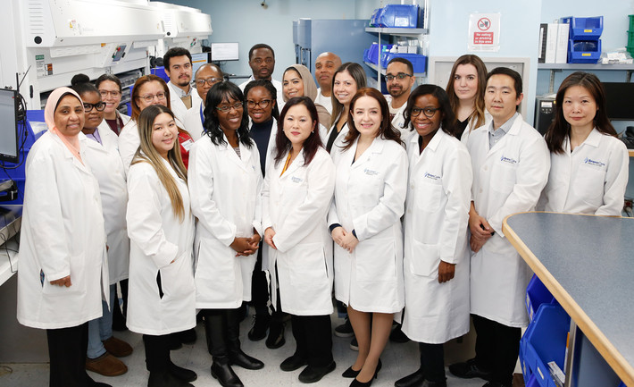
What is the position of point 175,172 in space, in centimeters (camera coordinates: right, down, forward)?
(-61, -9, 227)

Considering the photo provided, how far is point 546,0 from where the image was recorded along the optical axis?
4797mm

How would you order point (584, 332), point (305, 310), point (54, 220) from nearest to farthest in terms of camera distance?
point (584, 332) → point (54, 220) → point (305, 310)

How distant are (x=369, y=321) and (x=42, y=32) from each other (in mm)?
2395

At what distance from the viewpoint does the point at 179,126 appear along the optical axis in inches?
115

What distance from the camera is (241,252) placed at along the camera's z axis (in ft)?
7.72

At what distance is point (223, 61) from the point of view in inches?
364

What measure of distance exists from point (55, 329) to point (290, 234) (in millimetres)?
1011

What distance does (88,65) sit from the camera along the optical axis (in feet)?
12.8

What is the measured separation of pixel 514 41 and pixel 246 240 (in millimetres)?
2396

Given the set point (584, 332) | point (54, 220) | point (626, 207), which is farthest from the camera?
point (626, 207)

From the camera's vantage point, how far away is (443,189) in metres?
2.14

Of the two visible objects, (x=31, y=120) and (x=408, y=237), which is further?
(x=31, y=120)

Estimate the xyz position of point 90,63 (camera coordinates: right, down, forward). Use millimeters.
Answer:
(-1706, -982, 3943)

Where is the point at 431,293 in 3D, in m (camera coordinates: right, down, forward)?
(0.48, 0.42, 2.21)

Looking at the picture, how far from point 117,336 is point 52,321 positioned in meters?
0.86

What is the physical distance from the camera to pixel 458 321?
2.27 metres

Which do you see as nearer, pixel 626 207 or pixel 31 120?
pixel 31 120

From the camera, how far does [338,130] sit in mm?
2666

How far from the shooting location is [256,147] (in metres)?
2.48

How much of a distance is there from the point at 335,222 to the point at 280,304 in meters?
0.57

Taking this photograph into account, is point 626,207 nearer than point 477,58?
No

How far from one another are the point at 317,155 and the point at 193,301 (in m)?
0.84
